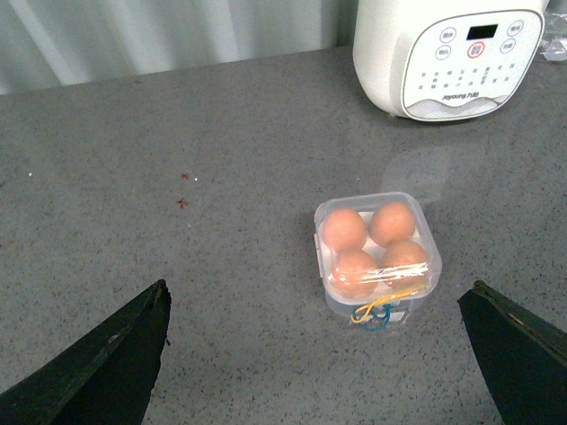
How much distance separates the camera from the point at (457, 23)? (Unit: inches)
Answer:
Roughly 15.2 in.
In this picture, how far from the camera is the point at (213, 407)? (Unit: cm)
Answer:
Roughly 28.9 cm.
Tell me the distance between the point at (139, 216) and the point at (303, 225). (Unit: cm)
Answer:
Roughly 19.7 cm.
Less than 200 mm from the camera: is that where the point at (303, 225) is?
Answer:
No.
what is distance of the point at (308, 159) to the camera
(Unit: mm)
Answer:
Roughly 476 mm.
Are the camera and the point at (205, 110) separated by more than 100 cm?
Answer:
No.
